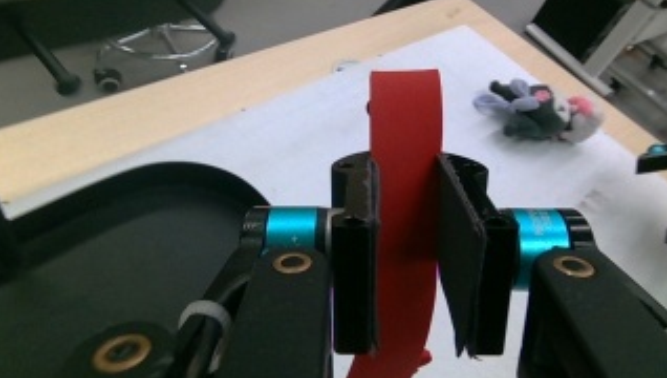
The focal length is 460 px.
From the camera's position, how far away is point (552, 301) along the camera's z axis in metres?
0.064

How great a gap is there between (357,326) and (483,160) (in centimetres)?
43.8

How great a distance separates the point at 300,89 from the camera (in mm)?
480

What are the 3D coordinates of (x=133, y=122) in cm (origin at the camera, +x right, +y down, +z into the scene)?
(-18.1, -6.0, 42.1)

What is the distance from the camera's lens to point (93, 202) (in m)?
0.333

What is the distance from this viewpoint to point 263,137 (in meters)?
0.427

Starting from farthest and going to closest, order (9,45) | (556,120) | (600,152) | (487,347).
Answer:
(600,152) → (556,120) → (9,45) → (487,347)

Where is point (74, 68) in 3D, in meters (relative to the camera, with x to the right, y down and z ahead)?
(-0.698, -0.327, 1.255)

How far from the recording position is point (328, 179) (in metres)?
0.415

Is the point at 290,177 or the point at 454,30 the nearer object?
the point at 290,177

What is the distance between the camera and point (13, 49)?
0.606 ft

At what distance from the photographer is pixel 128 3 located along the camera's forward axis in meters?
0.201

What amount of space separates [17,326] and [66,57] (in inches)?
47.64

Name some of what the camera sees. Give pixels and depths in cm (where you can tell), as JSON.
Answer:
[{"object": "thin post", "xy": [47, 59]}, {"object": "red strap", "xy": [403, 129], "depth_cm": 9.7}, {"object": "black oval tray", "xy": [126, 234], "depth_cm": 33.5}]

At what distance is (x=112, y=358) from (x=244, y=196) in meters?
0.309

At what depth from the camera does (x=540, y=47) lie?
2.127 m

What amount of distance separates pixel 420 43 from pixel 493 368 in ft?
1.385
